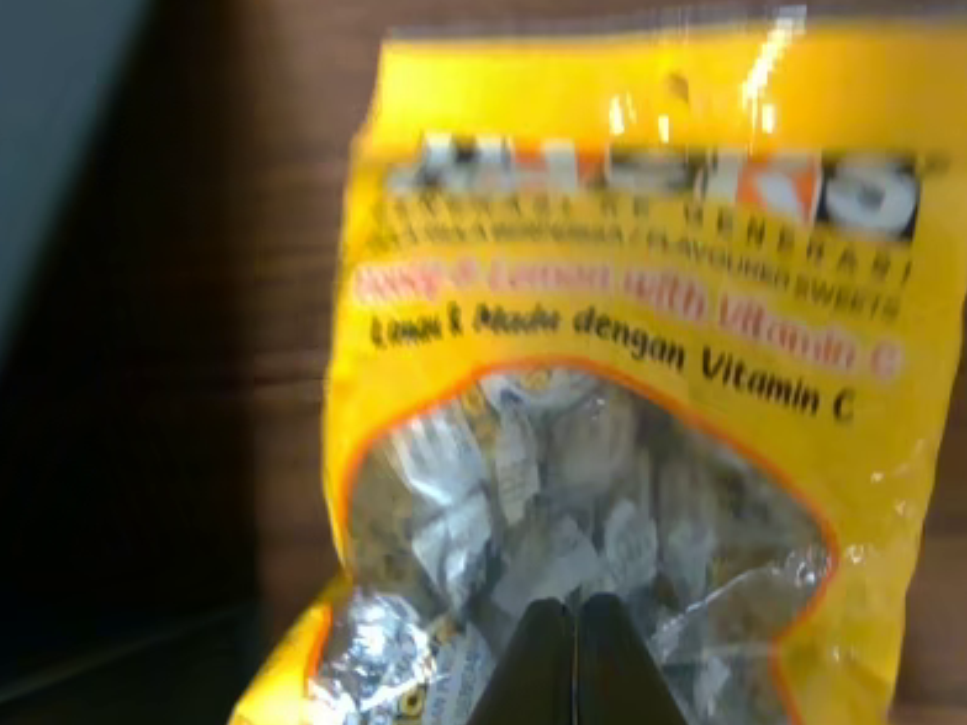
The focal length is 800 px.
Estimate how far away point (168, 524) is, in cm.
16.3
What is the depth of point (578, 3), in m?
0.158
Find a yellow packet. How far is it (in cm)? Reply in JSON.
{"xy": [664, 205], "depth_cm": 12.7}
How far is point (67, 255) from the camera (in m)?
0.171
